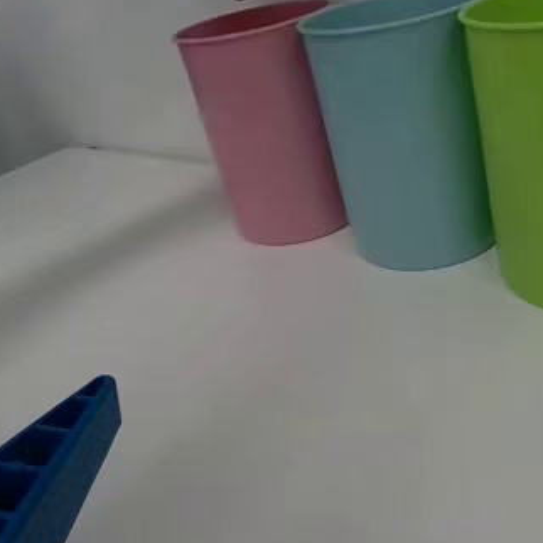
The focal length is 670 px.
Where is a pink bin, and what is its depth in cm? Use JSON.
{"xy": [255, 91], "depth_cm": 56.3}
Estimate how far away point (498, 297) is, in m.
0.502
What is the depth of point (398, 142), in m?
0.500
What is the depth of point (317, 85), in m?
0.518
